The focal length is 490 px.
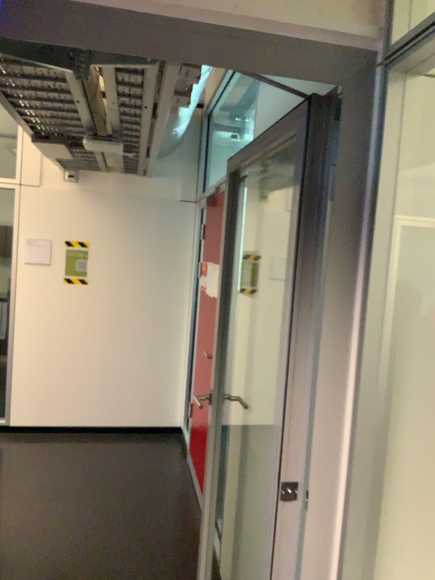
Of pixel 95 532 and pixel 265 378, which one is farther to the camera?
pixel 95 532

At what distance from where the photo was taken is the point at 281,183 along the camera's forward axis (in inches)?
82.0

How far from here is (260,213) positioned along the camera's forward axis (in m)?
2.18

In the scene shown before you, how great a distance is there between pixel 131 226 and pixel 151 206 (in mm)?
257

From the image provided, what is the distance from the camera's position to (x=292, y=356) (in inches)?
50.3

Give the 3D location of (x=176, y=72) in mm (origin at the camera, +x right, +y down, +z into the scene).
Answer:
(-148, -783, 1808)

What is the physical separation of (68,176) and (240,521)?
3128 millimetres

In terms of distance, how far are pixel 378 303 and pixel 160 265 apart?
132 inches

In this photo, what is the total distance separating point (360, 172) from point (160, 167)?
3.42 meters

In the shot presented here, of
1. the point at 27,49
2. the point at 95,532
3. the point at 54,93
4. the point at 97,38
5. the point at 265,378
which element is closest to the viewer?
the point at 97,38

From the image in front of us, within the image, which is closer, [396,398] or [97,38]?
[97,38]

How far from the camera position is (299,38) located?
1.11 metres

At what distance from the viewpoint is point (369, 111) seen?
116 centimetres

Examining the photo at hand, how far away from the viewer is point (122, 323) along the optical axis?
436 cm

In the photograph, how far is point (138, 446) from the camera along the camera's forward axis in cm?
413

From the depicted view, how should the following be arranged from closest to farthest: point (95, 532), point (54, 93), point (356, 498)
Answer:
point (356, 498) → point (54, 93) → point (95, 532)

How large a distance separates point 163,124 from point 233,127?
1712 millimetres

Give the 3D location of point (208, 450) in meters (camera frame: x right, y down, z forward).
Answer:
(-0.04, 0.80, 2.34)

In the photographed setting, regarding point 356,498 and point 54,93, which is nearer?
point 356,498

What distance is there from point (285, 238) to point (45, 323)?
2.92m

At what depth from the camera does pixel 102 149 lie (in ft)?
10.4

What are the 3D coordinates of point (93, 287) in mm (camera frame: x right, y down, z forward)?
(-1089, 36, 4293)

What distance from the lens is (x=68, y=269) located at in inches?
167
